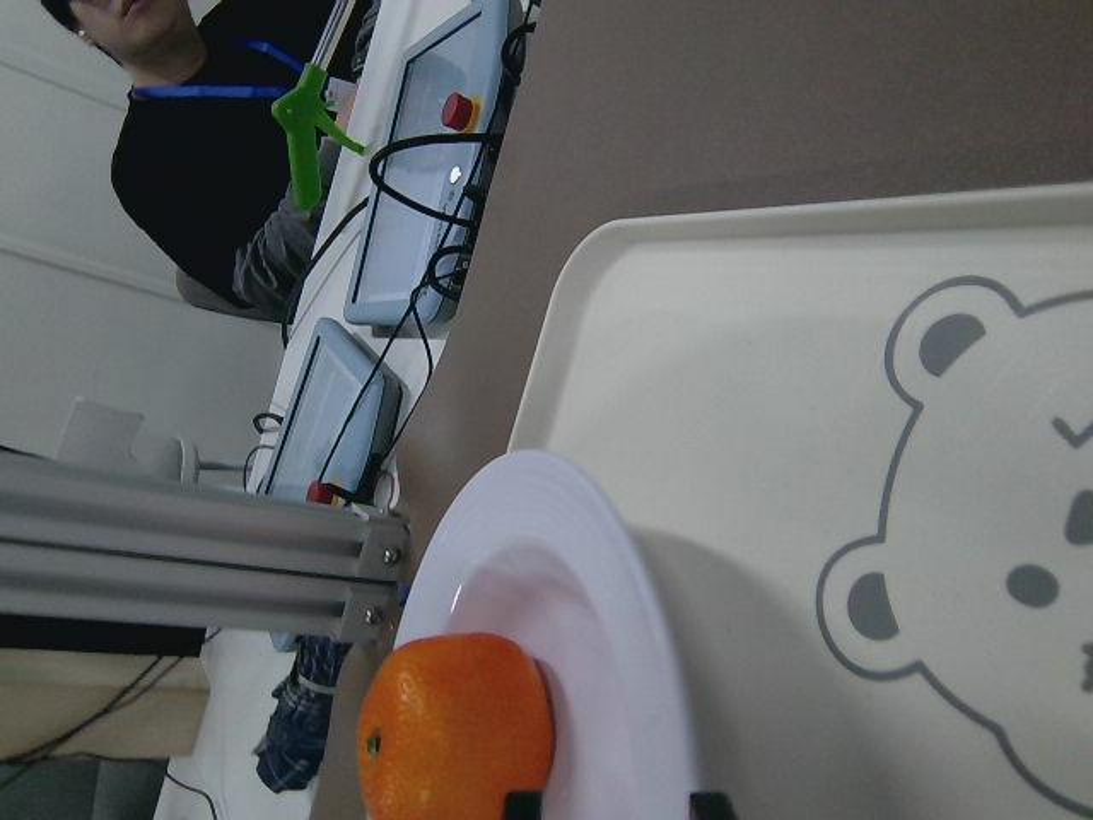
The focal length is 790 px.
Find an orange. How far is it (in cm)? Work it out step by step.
Position in the image: (453, 726)
Endpoints: (359, 726), (552, 726)
Size in the image = 552 - 359 = 193 px
Physical size ≈ 6.0 cm
Distance = focal length × physical size / size in the image = 790 × 6.0 / 193 = 24.6 cm
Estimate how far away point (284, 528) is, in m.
0.384
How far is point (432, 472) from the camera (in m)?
0.410
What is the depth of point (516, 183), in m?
0.410
